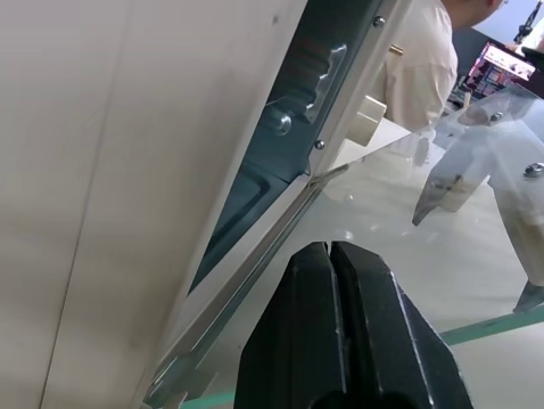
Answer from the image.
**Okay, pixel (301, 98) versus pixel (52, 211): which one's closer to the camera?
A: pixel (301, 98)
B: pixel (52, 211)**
B

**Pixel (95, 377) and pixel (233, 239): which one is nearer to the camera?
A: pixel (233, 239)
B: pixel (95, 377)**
B

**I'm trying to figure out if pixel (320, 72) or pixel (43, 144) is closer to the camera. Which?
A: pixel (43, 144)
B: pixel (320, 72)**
A

